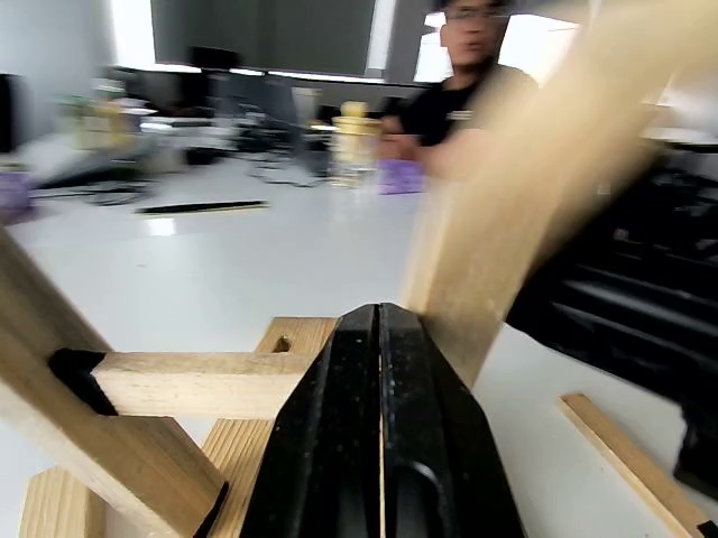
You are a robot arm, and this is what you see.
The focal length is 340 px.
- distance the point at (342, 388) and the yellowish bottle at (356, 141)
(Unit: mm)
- 821 millimetres
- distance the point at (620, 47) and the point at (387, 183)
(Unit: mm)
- 776 millimetres
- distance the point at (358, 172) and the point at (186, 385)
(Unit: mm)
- 796 millimetres
